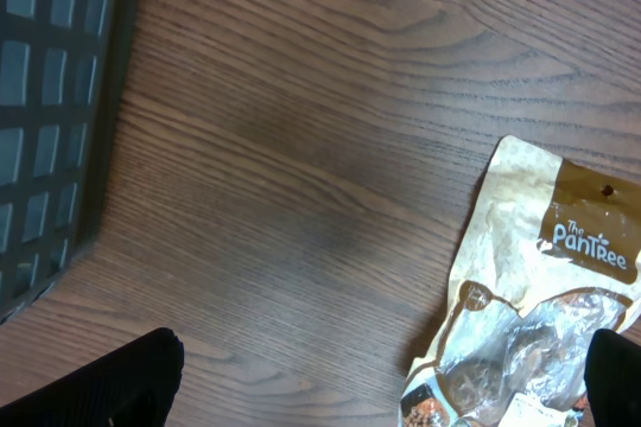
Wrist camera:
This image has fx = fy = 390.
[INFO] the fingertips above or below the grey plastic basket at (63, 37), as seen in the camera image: below
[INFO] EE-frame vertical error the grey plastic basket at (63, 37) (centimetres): 6.8 up
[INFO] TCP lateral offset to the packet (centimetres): 13.2 right
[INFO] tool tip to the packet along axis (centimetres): 14.4
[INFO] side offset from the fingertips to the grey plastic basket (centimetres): 14.8 left
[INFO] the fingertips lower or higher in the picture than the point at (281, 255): lower
